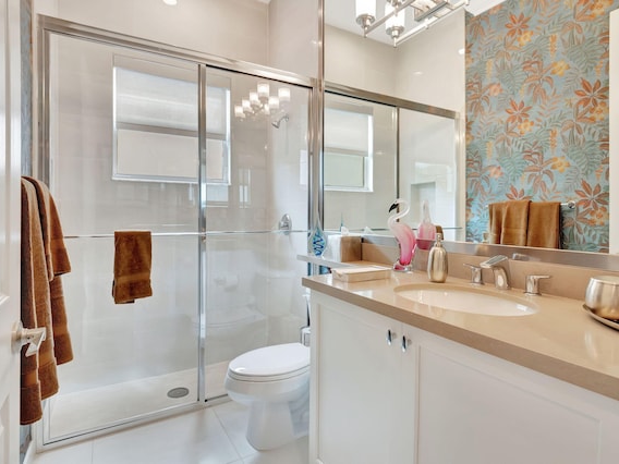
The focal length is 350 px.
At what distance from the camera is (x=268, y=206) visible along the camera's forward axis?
2.71m

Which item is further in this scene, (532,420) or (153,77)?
(153,77)

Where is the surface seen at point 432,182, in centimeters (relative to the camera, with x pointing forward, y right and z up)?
(164, 59, 24)

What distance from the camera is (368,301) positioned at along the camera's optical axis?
42.6 inches

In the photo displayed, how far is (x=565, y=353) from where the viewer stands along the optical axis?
25.4 inches

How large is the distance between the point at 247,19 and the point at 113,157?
1573 mm

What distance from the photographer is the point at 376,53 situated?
2.01 meters

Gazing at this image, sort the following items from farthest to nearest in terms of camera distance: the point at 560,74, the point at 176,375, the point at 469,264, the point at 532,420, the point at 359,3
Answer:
1. the point at 176,375
2. the point at 359,3
3. the point at 469,264
4. the point at 560,74
5. the point at 532,420

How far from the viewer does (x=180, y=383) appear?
7.86 ft

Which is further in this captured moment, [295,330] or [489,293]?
[295,330]

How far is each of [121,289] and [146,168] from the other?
91 centimetres

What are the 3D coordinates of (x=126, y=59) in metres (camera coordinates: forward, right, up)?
(2.34, -1.20, 1.14)

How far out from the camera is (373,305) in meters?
1.07

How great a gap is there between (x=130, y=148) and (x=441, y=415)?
238 centimetres

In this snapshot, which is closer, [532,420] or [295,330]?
[532,420]

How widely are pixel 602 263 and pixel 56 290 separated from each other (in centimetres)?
181

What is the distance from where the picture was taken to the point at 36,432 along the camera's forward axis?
5.82ft

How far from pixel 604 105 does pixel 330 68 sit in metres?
1.77

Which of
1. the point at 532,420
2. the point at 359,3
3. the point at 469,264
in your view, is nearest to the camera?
the point at 532,420

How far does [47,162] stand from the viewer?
5.86ft

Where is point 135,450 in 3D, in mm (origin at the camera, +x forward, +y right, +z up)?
(1772, -865, -1091)

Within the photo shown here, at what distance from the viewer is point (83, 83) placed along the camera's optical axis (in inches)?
87.6

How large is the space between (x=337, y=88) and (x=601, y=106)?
167 centimetres
